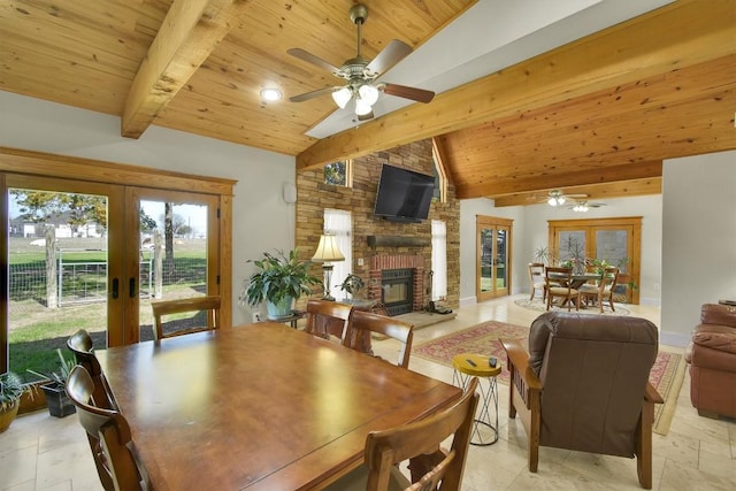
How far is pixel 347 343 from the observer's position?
2.01 meters

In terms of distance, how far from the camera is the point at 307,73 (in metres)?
2.97

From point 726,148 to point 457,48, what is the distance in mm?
4160

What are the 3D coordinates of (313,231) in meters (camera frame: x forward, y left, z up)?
(4.68, 0.77, 0.19)

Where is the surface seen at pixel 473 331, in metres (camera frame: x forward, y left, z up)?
(5.28, -1.66, -1.36)

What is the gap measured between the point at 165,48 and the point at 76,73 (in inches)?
46.1

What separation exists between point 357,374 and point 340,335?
2.98 feet

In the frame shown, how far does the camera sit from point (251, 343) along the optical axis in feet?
6.39

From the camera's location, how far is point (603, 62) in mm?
2170

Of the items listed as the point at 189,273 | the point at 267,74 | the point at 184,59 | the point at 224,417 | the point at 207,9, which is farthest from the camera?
the point at 189,273

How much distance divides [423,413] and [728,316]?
12.4 feet

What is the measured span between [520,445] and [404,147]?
4.87 metres

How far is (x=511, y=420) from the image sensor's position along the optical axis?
2688mm

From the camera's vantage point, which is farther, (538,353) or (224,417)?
(538,353)

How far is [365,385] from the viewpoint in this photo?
137 centimetres

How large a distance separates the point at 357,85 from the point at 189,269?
268 centimetres

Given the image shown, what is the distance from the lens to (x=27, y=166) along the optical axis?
2.64 metres

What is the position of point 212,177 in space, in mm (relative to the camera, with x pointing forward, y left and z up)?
(3656, 1708, 744)

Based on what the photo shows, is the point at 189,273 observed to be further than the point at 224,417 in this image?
Yes

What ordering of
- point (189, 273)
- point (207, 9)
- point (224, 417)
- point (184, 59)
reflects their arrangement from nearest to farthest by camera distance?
point (224, 417) < point (207, 9) < point (184, 59) < point (189, 273)

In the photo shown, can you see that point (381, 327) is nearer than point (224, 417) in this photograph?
No

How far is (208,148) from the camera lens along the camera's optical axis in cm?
367

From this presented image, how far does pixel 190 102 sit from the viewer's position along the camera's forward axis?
10.3ft
